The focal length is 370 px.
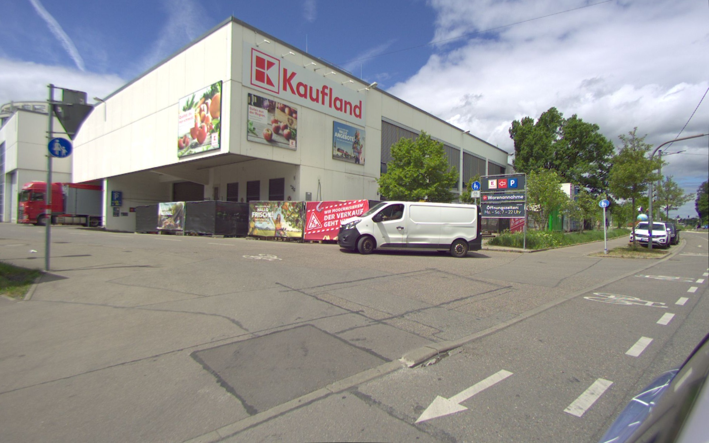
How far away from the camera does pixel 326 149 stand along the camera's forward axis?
24.8m

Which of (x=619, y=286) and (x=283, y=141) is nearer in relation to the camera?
(x=619, y=286)

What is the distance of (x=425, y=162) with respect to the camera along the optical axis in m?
24.6

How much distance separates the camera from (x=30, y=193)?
31972 millimetres

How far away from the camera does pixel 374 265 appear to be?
10.1 meters

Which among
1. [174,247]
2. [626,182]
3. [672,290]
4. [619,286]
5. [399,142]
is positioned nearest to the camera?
[672,290]

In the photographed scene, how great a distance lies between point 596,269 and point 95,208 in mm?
40724

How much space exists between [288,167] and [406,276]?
16688 millimetres

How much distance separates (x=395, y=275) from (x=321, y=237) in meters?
9.13

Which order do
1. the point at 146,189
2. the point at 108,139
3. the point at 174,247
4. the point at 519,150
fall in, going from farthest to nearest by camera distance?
the point at 519,150 > the point at 146,189 > the point at 108,139 > the point at 174,247

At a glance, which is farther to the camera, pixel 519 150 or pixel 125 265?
pixel 519 150

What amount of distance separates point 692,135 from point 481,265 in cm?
1597

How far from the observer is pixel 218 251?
454 inches

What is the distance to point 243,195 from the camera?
27.2 metres

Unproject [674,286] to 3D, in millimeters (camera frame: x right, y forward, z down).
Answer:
(7594, 8580, 1558)

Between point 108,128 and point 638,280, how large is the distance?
37.7m

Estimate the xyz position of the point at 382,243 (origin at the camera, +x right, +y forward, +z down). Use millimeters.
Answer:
(1162, 13020, 885)

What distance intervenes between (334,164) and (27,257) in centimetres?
1836

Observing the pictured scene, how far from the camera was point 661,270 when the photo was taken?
11669 mm

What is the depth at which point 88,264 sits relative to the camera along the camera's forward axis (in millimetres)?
8294

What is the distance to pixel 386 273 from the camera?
891 cm

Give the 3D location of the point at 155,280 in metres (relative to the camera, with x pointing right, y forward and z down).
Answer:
(-3.75, 7.08, 1.16)

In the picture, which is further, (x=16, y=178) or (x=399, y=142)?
(x=16, y=178)
